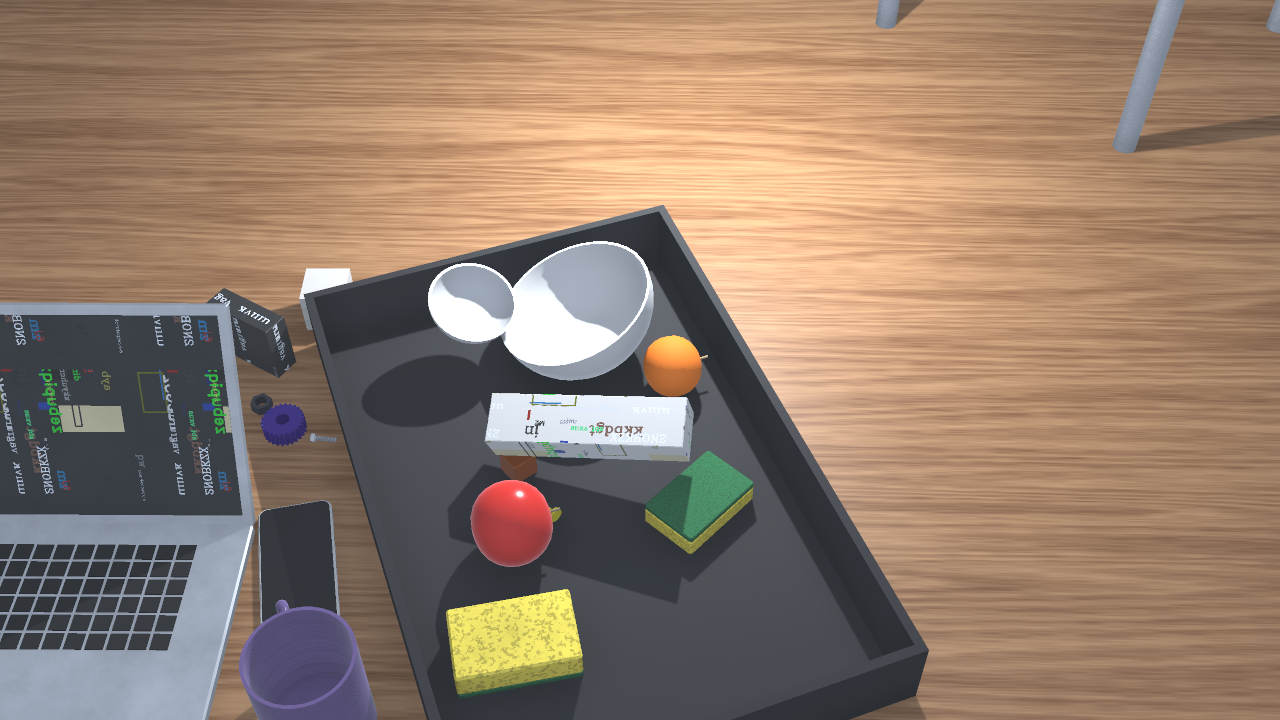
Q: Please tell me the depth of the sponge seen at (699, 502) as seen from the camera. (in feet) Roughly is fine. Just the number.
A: 4
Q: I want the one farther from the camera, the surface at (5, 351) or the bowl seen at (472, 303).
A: bowl seen at (472, 303)
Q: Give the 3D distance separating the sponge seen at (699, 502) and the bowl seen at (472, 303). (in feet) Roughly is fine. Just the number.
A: 1
